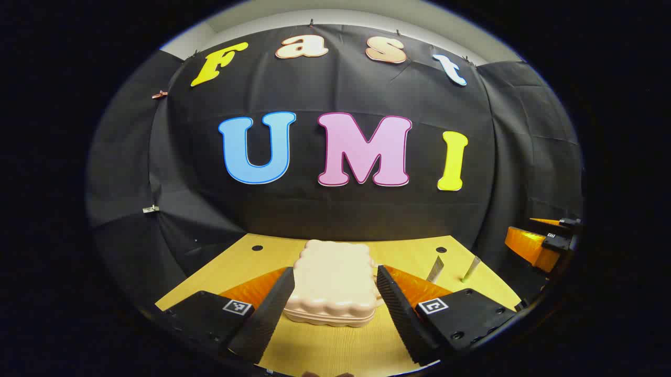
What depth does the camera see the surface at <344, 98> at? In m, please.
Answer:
0.552 m
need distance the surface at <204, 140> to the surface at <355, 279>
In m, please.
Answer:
0.837 m
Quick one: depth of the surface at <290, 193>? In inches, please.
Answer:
25.5 in
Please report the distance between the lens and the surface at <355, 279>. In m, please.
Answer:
0.326 m
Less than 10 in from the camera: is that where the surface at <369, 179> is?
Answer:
no
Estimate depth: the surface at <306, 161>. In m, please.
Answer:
0.612 m
